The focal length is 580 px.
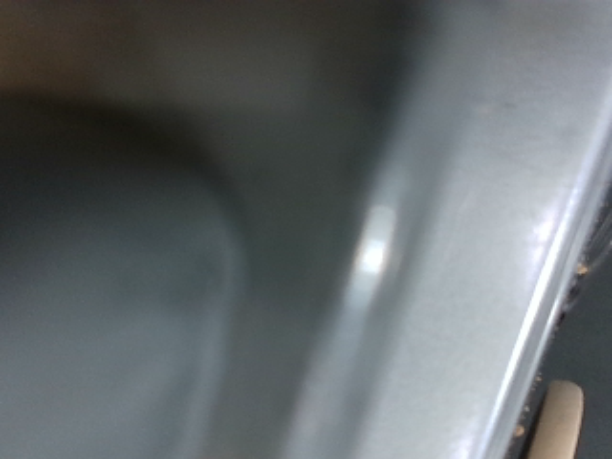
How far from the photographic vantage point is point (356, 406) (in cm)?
9.1

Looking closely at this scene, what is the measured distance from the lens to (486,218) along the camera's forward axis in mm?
81

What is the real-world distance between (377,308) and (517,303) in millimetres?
20

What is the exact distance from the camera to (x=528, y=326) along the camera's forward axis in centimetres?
8.1

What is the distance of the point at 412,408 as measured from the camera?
8.7 centimetres

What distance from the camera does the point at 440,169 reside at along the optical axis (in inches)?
3.31

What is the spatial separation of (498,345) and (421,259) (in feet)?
0.052

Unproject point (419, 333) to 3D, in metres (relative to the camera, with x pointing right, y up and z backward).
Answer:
(0.015, -0.016, -0.085)

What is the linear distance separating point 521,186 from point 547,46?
0.059ft

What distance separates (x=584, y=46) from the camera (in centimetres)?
7.4

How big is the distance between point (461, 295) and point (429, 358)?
11 millimetres

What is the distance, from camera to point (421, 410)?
3.38 inches

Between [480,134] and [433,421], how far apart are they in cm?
4.2

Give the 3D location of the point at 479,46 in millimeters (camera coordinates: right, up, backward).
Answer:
(22, 24, -79)

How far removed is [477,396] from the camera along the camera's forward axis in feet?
0.275

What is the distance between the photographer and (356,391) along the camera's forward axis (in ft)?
0.299

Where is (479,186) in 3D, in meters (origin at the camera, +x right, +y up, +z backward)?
(0.023, 0.006, -0.082)
